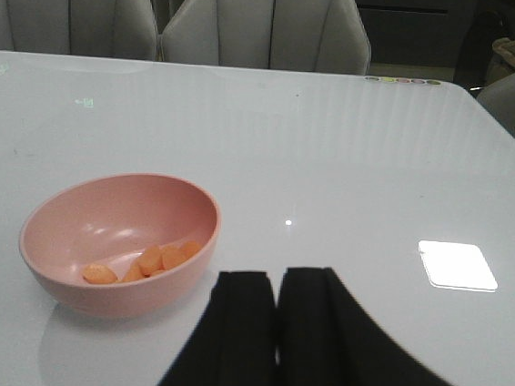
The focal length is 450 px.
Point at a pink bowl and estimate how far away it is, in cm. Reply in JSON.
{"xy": [106, 219], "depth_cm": 37.1}
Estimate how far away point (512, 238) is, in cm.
43.4
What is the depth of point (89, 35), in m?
1.110
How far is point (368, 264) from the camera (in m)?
0.388
